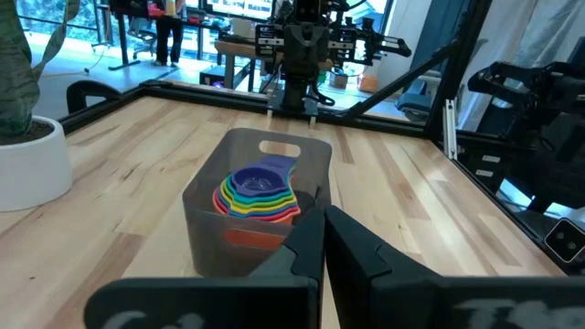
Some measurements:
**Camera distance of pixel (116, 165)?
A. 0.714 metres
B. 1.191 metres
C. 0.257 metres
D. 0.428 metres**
D.

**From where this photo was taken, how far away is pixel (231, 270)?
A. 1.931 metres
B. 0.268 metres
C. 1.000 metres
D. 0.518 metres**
B.

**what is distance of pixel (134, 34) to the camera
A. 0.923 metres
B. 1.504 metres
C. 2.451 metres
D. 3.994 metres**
D.

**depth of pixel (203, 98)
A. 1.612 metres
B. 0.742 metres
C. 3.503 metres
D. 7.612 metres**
B.

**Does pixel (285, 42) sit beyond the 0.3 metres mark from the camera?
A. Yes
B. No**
A.

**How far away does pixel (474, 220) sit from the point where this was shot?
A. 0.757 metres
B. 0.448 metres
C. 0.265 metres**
B.

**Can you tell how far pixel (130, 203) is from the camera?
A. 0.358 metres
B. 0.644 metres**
A.

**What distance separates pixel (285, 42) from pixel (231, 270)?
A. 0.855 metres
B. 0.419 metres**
B.

